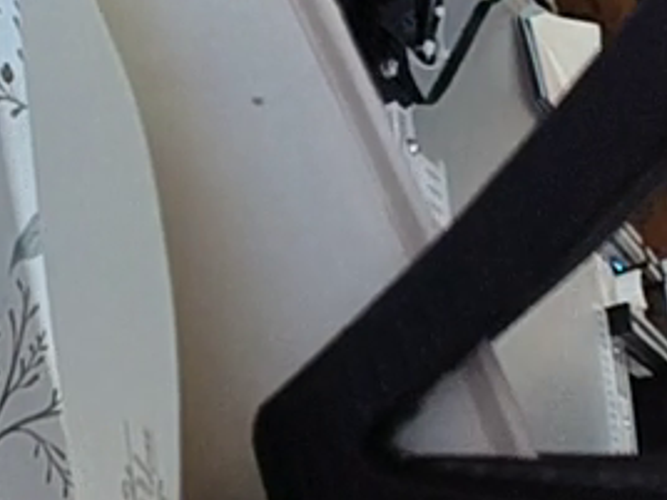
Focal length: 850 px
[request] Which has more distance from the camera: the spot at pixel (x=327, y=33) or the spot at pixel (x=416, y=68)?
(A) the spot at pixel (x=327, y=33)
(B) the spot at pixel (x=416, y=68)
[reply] B
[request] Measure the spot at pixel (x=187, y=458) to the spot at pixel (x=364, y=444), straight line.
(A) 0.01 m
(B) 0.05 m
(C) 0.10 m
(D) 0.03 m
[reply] D
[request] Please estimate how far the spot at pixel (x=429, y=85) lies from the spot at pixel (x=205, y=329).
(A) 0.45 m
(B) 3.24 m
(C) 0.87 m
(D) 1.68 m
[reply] A
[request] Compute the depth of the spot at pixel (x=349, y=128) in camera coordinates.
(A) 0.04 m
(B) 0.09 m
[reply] B
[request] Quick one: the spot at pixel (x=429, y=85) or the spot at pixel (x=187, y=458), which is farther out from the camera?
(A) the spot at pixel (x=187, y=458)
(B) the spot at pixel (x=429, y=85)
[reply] B
